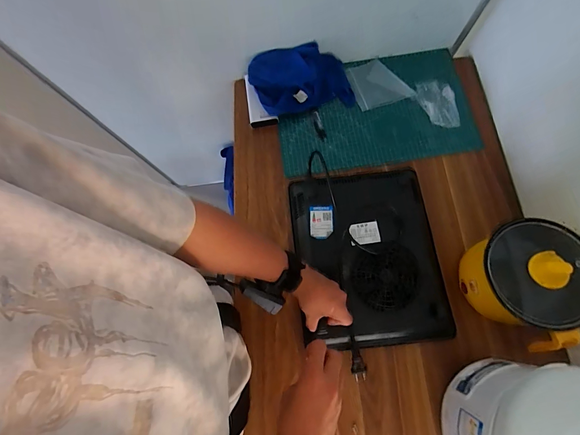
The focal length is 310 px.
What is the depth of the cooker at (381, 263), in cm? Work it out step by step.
Edges: (310, 154), (366, 371)
True size: about 42.9 cm
Size in pixels = sqrt((366 - 310)^2 + (371 - 154)^2) = 224 px
Depth = focal length * true size / size in pixels = 310 * 42.9 / 224 = 59.4 cm
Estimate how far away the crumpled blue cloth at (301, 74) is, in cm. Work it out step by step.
Edges: (249, 82), (344, 69)
True size: about 22.7 cm
Size in pixels = sqrt((344 - 249)^2 + (82 - 69)^2) = 96 px
Depth = focal length * true size / size in pixels = 310 * 22.7 / 96 = 73.3 cm
